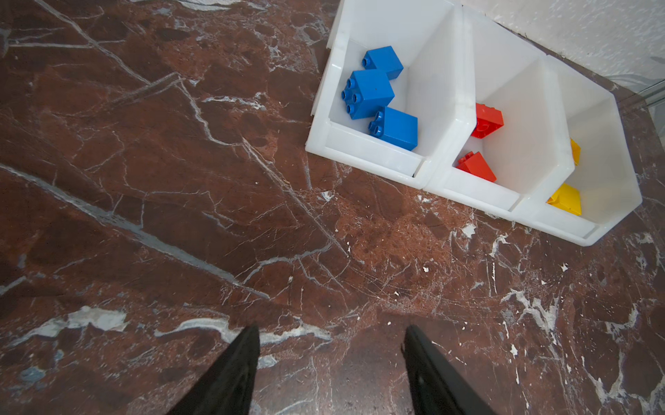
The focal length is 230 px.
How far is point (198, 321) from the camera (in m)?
0.170
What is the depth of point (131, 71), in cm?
20.0
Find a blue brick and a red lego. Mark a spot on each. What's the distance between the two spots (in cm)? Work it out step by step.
Blue brick: pixel (393, 126), depth ≈ 23.0 cm
Red lego: pixel (488, 116), depth ≈ 28.1 cm
Difference across the image ≈ 13.1 cm
Depth difference = 28.1 - 23.0 = 5.1 cm
Total distance = sqrt(difference across the image^2 + depth difference^2) = sqrt(13.1^2 + 5.1^2) = 14.1 cm
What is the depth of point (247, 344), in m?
0.083
